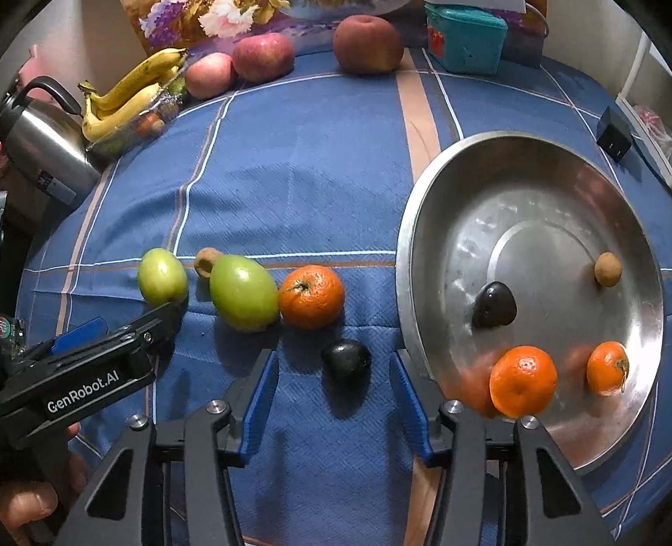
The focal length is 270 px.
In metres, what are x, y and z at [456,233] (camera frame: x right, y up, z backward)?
(0.077, 0.026, -0.159)

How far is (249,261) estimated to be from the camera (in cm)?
15.1

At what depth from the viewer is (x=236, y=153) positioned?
21.9cm

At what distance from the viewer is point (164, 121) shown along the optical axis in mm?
265

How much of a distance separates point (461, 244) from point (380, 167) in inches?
3.06

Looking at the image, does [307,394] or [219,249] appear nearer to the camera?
[307,394]

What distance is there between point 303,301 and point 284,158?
0.129 metres

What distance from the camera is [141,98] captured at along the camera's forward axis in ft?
0.733

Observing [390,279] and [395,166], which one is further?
[395,166]

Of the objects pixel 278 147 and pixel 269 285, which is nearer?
pixel 269 285

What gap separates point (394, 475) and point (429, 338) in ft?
0.277

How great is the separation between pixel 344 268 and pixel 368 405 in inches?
3.20

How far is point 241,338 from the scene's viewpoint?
0.528 ft

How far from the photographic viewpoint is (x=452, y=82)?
21.0cm

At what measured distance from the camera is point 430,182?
140 mm

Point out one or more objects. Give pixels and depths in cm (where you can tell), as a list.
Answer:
- small brown fruit (607, 269)
- dark plum (494, 311): 12.5 cm
- steel bowl (402, 265): 12.7 cm
- black adapter (614, 131)

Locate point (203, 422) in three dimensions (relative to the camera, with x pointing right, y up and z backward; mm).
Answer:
(-39, -43, -63)

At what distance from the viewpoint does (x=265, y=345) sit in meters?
0.157
